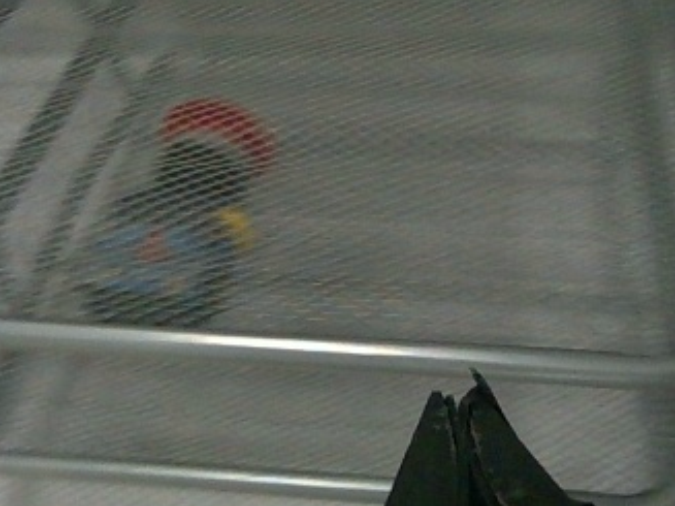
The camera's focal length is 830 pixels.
Q1. Looking at this photo, is pixel 477,416 farther from the camera than pixel 651,366?
A1. no

Q2. Estimate the camera's range to pixel 428,416. Answer in inches. Reply in plain English.
A2. Maybe 3.6 in.

Q3. Find the depth of pixel 479,455. Answer in inches. Reply in plain English.
A3. 3.3 in or so.

Q4. How far do you reckon pixel 479,455 is from pixel 477,416 in inches? Reply in plain English.
A4. I get 0.3 in.

Q5. How far is pixel 651,366 to pixel 428,416 in inches? Reply in plain English.
A5. They're about 4.2 in apart.

